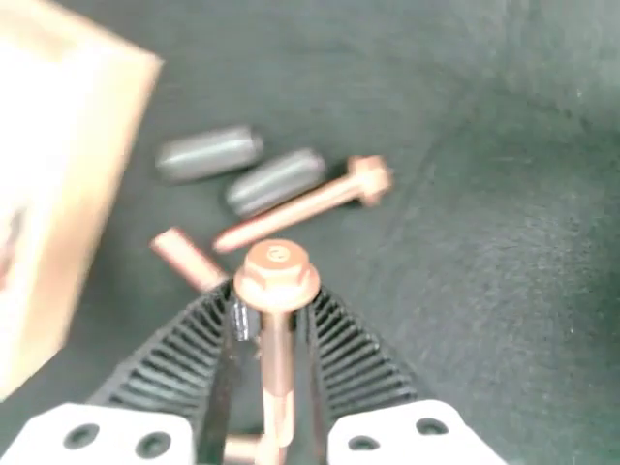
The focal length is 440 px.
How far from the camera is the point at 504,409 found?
0.20m

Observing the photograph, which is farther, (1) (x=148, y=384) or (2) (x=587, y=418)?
(2) (x=587, y=418)

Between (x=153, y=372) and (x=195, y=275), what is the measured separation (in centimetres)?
11.6

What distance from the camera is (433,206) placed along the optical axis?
180 millimetres

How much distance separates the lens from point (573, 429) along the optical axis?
193 mm

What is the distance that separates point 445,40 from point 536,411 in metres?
0.16

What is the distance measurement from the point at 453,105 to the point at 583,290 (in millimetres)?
92

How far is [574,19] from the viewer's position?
0.510ft

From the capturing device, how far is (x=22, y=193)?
0.21 m

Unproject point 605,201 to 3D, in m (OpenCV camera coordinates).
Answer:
(0.114, -0.014, 0.169)

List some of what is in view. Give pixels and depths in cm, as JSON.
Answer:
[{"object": "copper bolt", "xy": [278, 272], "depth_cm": 11.6}]

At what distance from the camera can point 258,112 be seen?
18.4cm

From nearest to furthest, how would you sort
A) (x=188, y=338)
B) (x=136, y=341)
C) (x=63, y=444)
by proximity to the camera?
1. (x=63, y=444)
2. (x=188, y=338)
3. (x=136, y=341)

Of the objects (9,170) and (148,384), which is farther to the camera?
(9,170)

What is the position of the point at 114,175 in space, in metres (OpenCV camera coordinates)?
(-0.093, -0.029, 0.209)

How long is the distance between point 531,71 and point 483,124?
0.080ft

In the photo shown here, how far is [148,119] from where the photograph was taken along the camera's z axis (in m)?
0.19

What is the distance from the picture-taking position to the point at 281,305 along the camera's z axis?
4.63 inches
